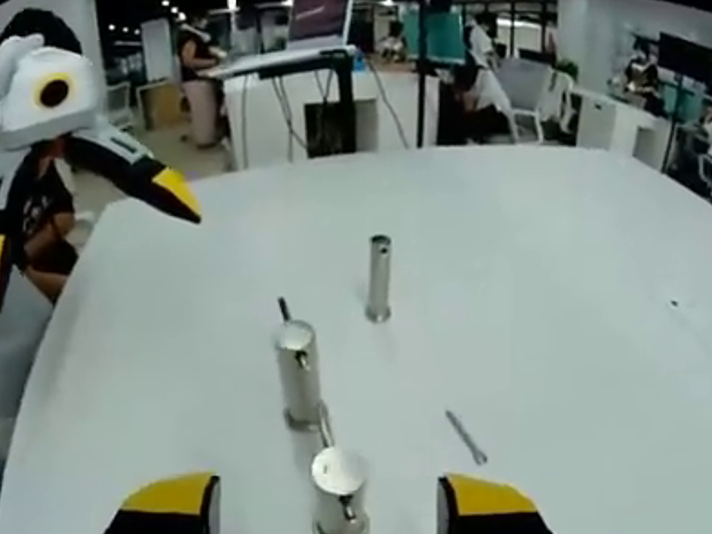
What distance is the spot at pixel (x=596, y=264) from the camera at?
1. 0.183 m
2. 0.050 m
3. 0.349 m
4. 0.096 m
3.
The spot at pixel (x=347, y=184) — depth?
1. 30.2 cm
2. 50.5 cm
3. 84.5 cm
2.
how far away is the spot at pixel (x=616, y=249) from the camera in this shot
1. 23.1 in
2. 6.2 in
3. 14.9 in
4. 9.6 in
3.
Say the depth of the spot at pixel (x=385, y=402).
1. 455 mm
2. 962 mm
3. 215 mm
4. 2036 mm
3.
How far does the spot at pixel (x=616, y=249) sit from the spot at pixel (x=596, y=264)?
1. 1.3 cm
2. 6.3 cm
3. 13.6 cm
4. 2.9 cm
2.
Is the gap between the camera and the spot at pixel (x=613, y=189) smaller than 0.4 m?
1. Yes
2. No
2.
